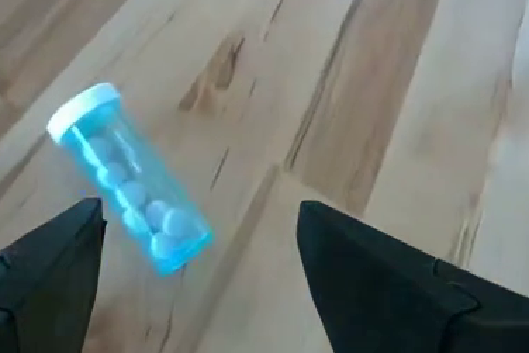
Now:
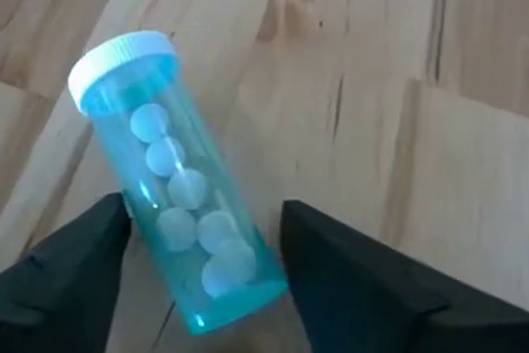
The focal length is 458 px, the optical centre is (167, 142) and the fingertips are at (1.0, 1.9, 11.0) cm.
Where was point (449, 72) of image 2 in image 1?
[299, 165]
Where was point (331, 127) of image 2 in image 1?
[210, 182]
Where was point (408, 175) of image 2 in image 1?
[252, 226]
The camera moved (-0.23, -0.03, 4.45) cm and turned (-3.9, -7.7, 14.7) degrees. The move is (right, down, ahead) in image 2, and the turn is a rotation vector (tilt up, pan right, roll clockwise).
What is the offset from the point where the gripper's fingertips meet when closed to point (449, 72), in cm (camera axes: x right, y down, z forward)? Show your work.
Same point in image 1: (299, 165)
Lens distortion: small
Corrected for the turn = (299, 165) rotated by (3.9, 7.7, -14.7) degrees = (366, 90)
Parallax in x = 366 - 449 = -83 px
Pixels from centre = 366 - 167 = 199 px
Depth = (focal length × move right - pixels from centre × move ahead) / parallax = (458 × (-0.23) - 199 × 4.45) / (-83) = (-105.34 - 885.55) / (-83) = -990.89 / (-83) = 11.9 cm
Right of the camera = (x - centre x) × depth / focal length = (449 - 167) × 11.9 / 458 = 7.3 cm
Down from the camera = (y - centre y) × depth / focal length = (72 - 142) × 11.9 / 458 = -1.8 cm
Offset = (right, down, depth) - fingertips = (7.3, -1.8, 11.9) - (1.0, 1.9, 11.0) = (6.3, -3.7, 0.9) cm
If I closed now, would that point be between the fingertips? no
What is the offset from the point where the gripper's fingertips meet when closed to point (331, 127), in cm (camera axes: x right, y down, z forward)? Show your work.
Same point in image 1: (210, 182)
Lens distortion: small
Corrected for the turn = (210, 182) rotated by (3.9, 7.7, -14.7) degrees = (277, 131)
Parallax in x = 277 - 331 = -54 px
Pixels from centre = 277 - 167 = 110 px
Depth = (focal length × move right - pixels from centre × move ahead) / parallax = (458 × (-0.23) - 110 × 4.45) / (-54) = (-105.34 - 489.5) / (-54) = -594.84 / (-54) = 11.0 cm
Right of the camera = (x - centre x) × depth / focal length = (331 - 167) × 11.0 / 458 = 3.9 cm
Down from the camera = (y - centre y) × depth / focal length = (127 - 142) × 11.0 / 458 = -0.4 cm
Offset = (right, down, depth) - fingertips = (3.9, -0.4, 11.0) - (1.0, 1.9, 11.0) = (2.9, -2.3, 0.0) cm
If I closed now, would that point be between the fingertips? no
